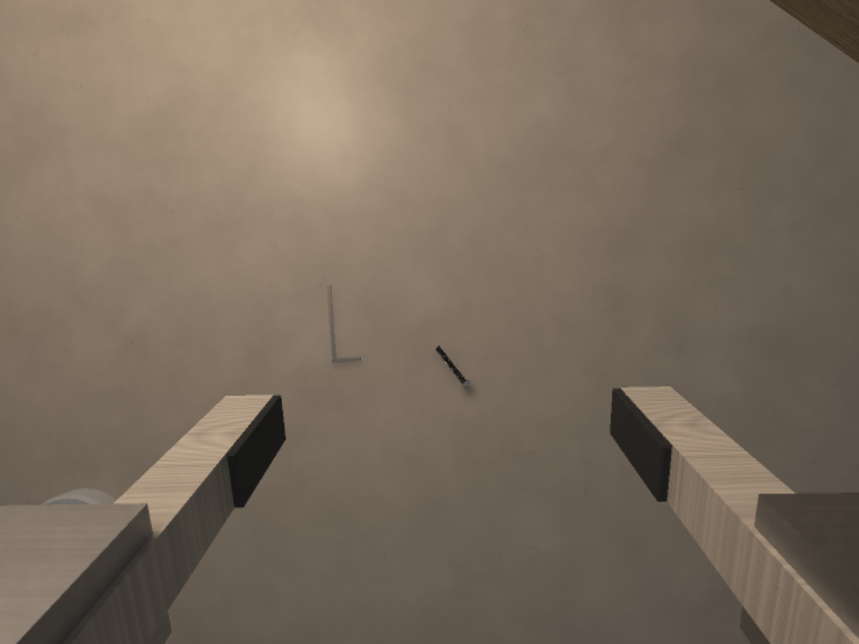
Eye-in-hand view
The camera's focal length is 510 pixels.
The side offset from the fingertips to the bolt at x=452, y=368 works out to 1.0 cm right.
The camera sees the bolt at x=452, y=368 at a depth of 43.5 cm.
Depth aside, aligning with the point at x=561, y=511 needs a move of 10.2 cm right and 20.6 cm down.
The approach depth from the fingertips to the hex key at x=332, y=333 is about 30.3 cm.
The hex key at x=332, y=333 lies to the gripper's left.
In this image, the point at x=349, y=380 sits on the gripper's left.
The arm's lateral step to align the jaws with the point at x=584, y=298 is 12.2 cm right.
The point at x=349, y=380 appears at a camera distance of 44.5 cm.
